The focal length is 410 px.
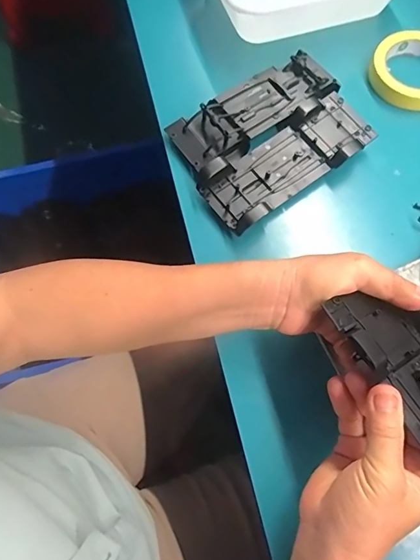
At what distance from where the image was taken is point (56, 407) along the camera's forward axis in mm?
509

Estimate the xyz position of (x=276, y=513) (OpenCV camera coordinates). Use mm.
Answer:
(54, 192, 333)

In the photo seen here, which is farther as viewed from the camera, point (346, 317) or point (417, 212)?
point (417, 212)

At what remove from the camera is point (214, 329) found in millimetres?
332

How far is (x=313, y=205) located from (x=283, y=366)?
18.5cm

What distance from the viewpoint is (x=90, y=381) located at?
53.9cm

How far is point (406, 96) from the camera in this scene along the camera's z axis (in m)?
0.48

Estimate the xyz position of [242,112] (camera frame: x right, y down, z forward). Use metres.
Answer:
(0.036, -0.182, 0.451)

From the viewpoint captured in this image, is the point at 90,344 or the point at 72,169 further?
the point at 72,169

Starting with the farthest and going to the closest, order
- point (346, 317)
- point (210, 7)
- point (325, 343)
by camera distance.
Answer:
1. point (210, 7)
2. point (325, 343)
3. point (346, 317)

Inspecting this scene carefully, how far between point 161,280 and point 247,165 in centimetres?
18.1

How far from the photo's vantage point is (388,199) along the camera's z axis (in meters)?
0.45

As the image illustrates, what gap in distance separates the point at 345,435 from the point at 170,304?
16.9 centimetres

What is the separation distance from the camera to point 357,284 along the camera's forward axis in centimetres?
30.0

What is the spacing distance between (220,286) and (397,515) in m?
0.19

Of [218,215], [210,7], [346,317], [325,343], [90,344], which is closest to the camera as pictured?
[346,317]

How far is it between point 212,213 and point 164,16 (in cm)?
32.3

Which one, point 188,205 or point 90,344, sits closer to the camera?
point 90,344

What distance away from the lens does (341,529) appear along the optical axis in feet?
0.85

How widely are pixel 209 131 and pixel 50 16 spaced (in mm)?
1209

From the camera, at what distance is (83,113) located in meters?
1.25

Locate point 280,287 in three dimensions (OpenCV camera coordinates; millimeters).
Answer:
(54, 6, 313)

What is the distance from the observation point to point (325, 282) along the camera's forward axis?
0.986ft
